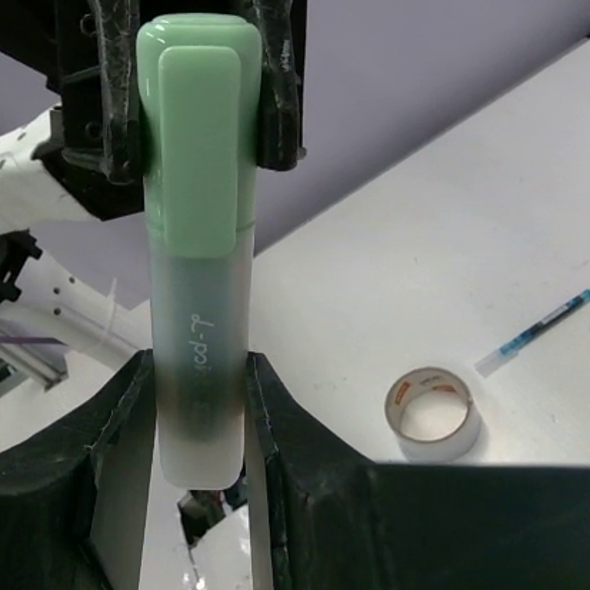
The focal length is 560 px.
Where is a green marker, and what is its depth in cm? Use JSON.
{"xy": [199, 60], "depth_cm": 10.3}
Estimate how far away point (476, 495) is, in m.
0.03
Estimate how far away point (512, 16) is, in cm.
79.7
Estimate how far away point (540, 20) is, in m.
0.82
